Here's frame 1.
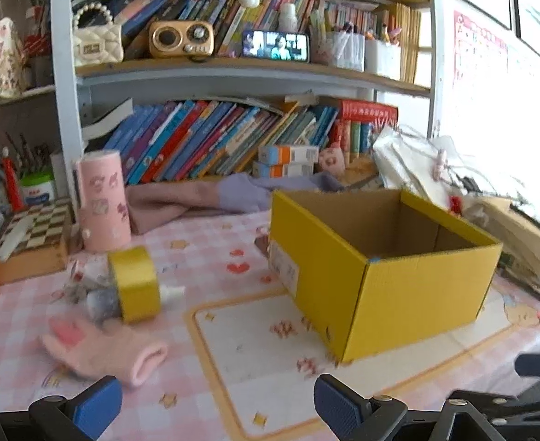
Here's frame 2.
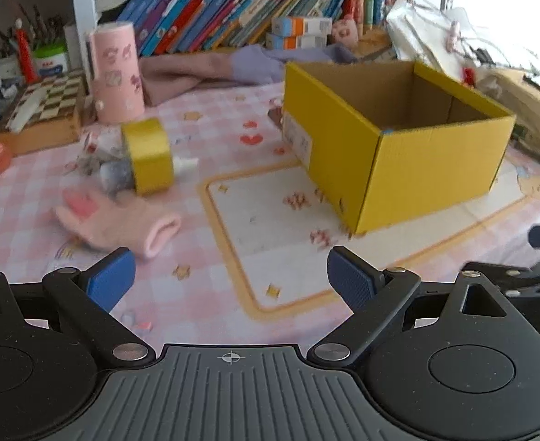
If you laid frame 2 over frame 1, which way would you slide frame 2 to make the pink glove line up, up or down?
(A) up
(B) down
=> (B)
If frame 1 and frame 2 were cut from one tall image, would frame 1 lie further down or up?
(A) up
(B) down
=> (A)
